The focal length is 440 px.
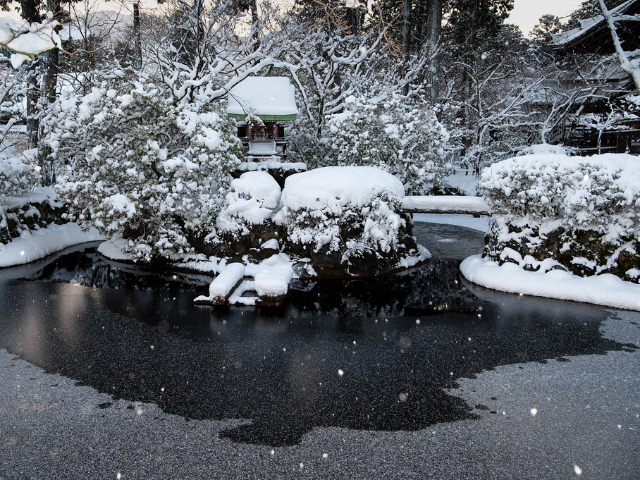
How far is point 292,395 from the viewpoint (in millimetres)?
4741

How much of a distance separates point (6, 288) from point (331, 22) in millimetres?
19625

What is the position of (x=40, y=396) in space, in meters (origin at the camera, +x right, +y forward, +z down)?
(-2.98, 4.69, 1.67)

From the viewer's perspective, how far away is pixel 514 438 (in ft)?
13.1

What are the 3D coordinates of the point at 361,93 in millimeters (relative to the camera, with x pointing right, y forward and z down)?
(1878, 19739, -6568)

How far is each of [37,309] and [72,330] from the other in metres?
1.53

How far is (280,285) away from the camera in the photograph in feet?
26.0

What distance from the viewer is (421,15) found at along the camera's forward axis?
1200 inches

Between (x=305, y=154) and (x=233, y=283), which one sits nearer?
(x=233, y=283)

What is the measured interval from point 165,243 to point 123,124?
3061 mm

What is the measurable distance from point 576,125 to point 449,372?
20.1 m

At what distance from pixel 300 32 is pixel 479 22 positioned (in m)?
16.7

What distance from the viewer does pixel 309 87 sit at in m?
19.7

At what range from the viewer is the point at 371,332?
6.69m

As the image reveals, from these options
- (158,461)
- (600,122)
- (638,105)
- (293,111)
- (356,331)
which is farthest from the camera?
(600,122)

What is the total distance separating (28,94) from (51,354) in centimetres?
1270

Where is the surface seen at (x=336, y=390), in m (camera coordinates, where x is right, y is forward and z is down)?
(0.18, 4.84, 1.66)

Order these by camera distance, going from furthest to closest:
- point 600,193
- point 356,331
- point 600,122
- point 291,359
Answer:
1. point 600,122
2. point 600,193
3. point 356,331
4. point 291,359

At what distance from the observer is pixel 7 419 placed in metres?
4.25

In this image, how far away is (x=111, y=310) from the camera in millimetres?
7604

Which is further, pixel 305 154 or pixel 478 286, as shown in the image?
pixel 305 154

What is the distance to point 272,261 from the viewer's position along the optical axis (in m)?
10.1

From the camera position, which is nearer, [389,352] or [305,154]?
[389,352]
